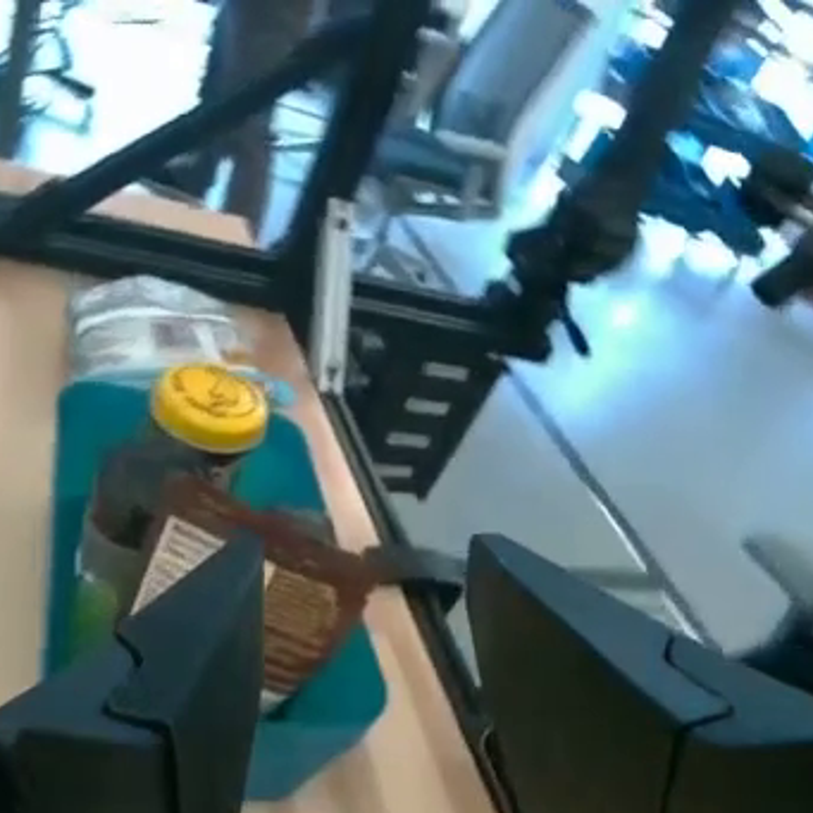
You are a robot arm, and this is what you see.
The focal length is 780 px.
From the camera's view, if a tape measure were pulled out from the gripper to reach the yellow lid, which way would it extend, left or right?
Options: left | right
left
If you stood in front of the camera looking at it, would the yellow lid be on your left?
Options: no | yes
no
